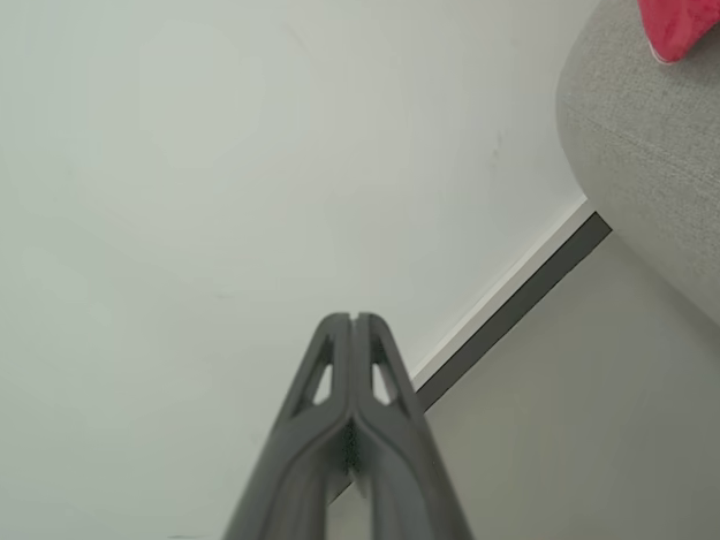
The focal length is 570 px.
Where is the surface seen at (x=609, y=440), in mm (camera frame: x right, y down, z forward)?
(273, 187, 604)

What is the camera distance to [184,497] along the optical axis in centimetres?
92.0

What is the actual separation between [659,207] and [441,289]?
0.472m

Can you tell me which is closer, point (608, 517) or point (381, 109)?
point (608, 517)

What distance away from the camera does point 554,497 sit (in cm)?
62.0

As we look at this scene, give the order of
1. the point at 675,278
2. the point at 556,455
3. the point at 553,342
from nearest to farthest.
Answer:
the point at 675,278
the point at 556,455
the point at 553,342

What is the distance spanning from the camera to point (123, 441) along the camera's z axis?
850mm

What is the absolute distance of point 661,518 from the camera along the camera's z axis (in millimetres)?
515

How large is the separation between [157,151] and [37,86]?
0.446ft

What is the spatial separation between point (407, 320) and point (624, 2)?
0.505m

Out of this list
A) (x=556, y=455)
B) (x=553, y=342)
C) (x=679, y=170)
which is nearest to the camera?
(x=679, y=170)

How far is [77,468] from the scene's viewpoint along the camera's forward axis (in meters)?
0.867

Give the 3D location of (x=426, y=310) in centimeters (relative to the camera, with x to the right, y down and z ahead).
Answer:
(9.3, 5.7, 79.2)

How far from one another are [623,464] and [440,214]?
357 mm

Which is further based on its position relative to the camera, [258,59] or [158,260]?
[158,260]

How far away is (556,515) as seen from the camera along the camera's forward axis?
0.607 meters

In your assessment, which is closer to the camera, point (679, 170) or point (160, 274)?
point (679, 170)

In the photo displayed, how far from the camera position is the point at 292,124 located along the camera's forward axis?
651mm

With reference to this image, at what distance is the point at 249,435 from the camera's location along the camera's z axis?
0.867 meters

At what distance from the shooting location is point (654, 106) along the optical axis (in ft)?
1.009

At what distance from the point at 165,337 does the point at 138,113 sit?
11.92 inches

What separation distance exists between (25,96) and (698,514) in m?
0.790

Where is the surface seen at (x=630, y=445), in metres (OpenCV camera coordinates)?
(0.285, 0.185, 0.581)
